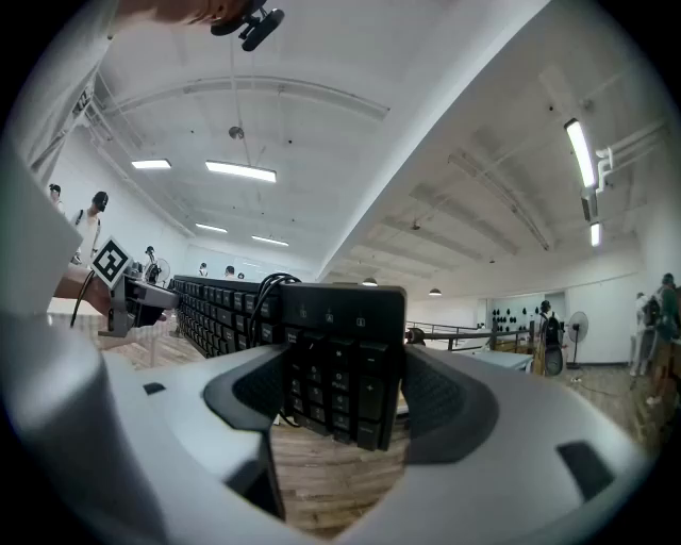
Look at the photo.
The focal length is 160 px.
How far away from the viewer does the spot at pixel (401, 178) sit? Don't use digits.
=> one hundred five centimetres
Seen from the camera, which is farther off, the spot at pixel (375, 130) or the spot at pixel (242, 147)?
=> the spot at pixel (242, 147)
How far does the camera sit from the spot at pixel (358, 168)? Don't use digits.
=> two hundred seventy centimetres
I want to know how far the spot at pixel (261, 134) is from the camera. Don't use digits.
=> two hundred six centimetres
